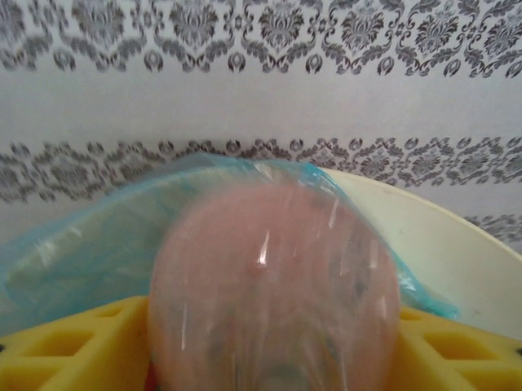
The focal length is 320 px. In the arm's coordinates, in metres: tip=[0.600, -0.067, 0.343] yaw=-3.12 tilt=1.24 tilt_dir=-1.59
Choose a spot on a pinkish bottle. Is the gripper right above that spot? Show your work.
Pinkish bottle: pixel (273, 277)
Where the gripper would land: (258, 315)
Error right in the picture ≈ 0.000 m
Error up in the picture ≈ -0.002 m
Picture right, in the arm's axes = (cos(yaw), sin(yaw)) = (cos(-3.12), sin(-3.12)) = (-1.000, -0.022)
Picture up, in the arm's axes = (-sin(yaw), cos(yaw)) = (0.022, -1.000)
Move = error right × picture right + error up × picture up = 0.000 × (-1.000, -0.022) + (-0.002) × (0.022, -1.000) = (0.000, 0.002) m
Target = tip + move = (0.600, -0.067) + (0.000, 0.002) = (0.600, -0.065) m
Distance to move = √(0.000² + 0.002²) = 0.002 m
Lined up (within 0.02 m)? 0.002 < 0.02, so yes
